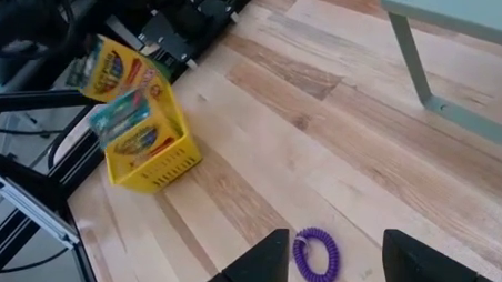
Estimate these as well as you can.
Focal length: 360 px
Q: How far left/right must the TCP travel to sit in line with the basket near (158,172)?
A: 19.6 centimeters left
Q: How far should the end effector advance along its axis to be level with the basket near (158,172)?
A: 33.8 centimeters
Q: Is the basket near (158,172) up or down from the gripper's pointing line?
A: down
